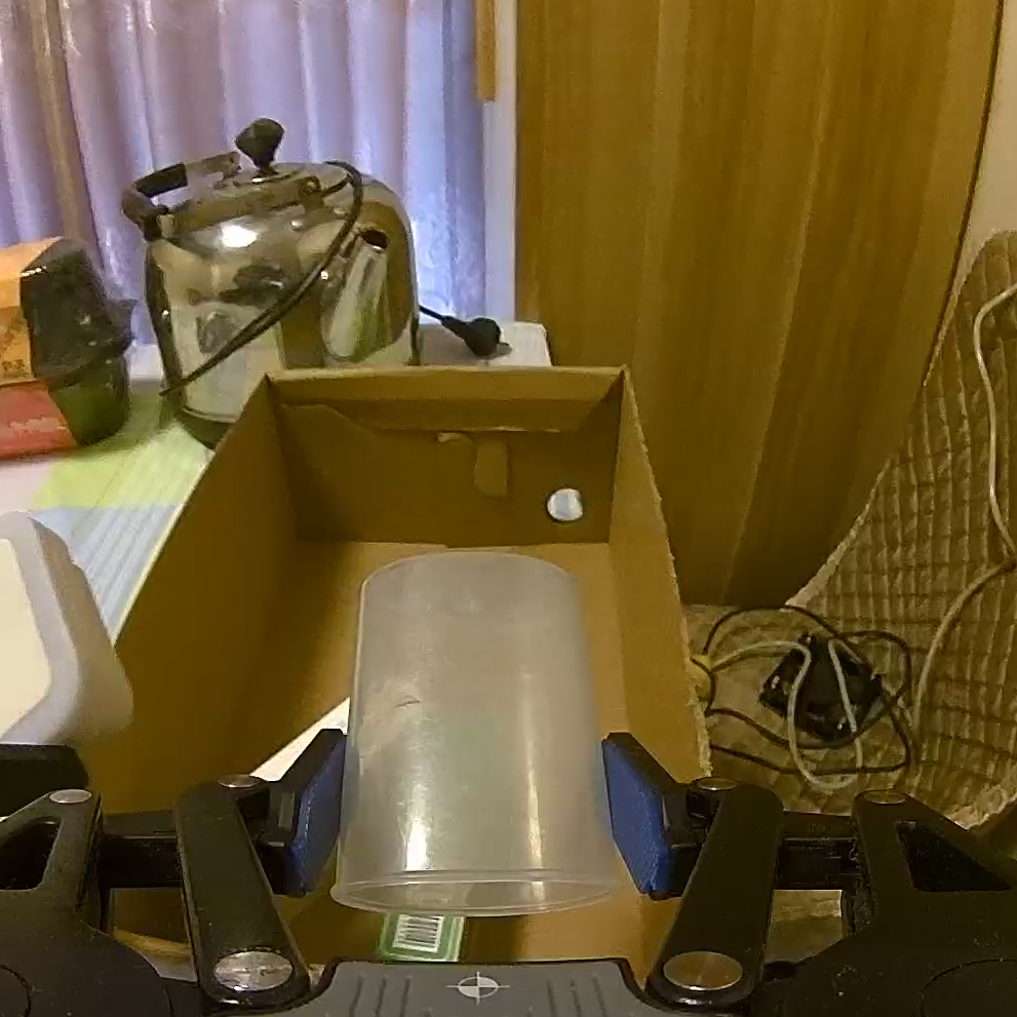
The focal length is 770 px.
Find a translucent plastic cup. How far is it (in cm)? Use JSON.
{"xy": [475, 807], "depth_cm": 11.9}
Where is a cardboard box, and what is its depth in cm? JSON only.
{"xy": [344, 473], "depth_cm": 47.2}
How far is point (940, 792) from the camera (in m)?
0.621
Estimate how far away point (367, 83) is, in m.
1.284
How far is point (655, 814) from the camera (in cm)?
10.2
